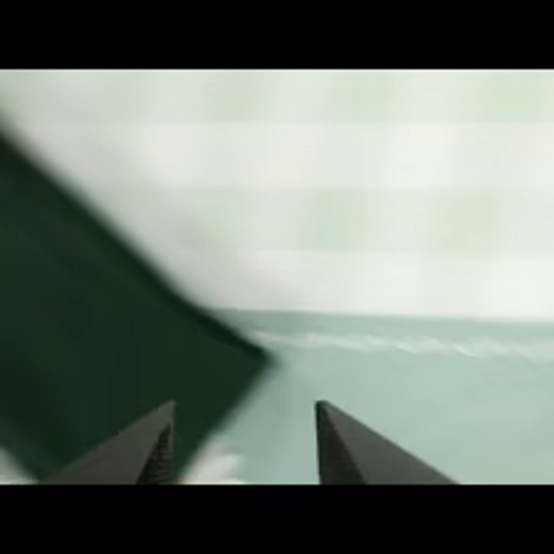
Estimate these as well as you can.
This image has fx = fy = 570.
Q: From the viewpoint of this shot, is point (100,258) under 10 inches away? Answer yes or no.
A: No
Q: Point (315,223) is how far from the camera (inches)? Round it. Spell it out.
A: Fourteen inches
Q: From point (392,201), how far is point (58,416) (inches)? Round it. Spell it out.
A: Eleven inches
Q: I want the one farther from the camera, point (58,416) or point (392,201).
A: Point (58,416)
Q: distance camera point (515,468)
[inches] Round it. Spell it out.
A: Fourteen inches
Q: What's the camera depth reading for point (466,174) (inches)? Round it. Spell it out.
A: Thirteen inches
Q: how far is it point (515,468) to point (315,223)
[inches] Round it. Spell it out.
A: Eight inches
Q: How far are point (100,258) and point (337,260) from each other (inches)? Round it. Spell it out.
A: Six inches
